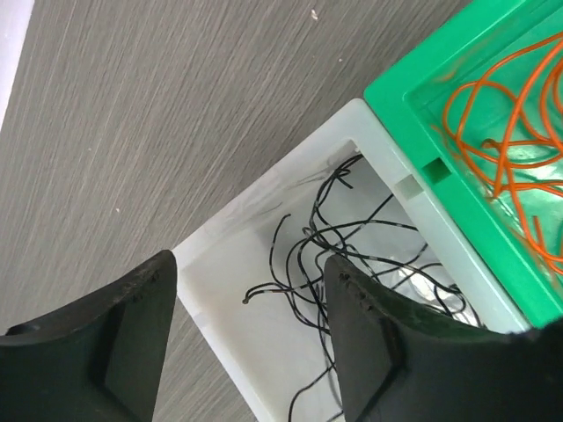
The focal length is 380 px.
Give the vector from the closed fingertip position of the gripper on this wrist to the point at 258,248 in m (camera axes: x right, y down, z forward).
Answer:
(-0.002, 0.005, 0.095)

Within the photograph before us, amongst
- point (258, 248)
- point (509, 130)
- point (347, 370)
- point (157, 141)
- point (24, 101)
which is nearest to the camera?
point (347, 370)

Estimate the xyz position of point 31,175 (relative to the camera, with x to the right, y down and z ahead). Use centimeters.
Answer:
(-23.0, -3.3, 33.3)

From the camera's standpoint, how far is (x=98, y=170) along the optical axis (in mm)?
295

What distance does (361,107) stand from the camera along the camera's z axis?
0.128m

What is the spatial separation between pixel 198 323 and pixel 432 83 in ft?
0.458

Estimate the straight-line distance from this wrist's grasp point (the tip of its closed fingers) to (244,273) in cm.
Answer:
7.4

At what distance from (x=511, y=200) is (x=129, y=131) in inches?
9.52

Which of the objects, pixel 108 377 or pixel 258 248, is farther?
pixel 258 248

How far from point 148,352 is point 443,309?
158 mm

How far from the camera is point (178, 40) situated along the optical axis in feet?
0.791

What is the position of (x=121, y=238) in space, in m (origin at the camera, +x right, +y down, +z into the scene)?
(-0.130, 0.022, 0.299)

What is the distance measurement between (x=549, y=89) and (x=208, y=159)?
18.2cm

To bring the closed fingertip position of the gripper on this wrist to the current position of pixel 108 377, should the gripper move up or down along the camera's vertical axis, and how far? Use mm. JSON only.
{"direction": "down", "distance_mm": 17}

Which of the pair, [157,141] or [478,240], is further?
[157,141]

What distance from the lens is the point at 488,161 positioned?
0.594 feet

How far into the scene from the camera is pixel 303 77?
0.213 meters

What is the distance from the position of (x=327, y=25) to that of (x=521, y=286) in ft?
0.507

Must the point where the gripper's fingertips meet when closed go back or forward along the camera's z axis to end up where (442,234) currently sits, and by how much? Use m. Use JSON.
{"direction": "back", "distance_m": 0.023}

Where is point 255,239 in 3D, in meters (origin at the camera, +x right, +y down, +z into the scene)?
(-0.017, 0.018, 0.243)

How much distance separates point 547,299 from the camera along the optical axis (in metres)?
0.118

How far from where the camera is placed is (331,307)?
0.454 feet

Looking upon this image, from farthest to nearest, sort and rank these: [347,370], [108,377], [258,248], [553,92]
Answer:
[258,248] > [553,92] > [347,370] > [108,377]

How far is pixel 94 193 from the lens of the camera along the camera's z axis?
302 millimetres

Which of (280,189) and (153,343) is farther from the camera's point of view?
(280,189)

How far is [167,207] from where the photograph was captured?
10.74 inches

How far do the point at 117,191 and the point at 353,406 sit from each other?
0.246 metres
